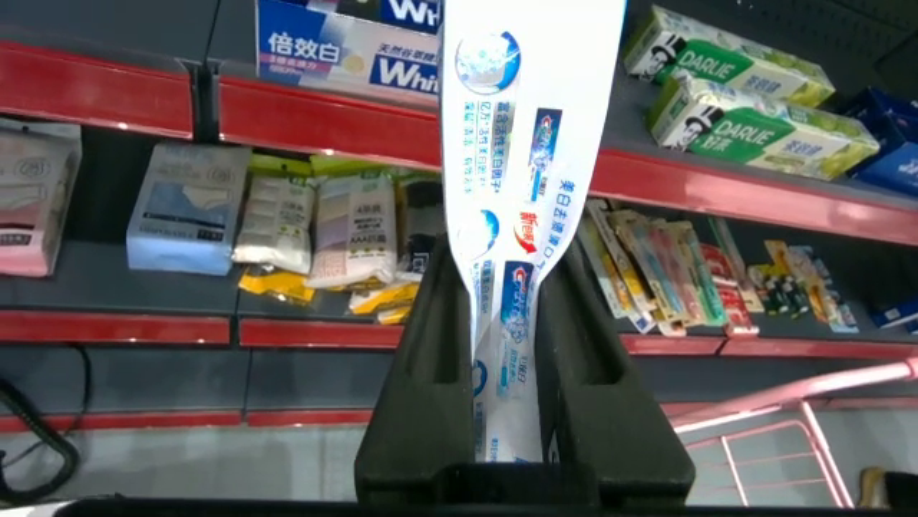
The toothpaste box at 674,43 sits 16 inches from the camera.
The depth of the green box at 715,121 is 15 inches.
